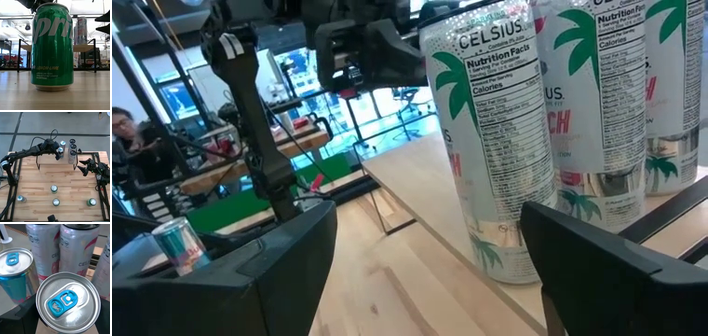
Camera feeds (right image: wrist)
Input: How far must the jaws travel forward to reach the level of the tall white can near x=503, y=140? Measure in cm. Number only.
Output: 4.6
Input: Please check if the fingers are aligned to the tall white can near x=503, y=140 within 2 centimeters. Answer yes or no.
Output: No.
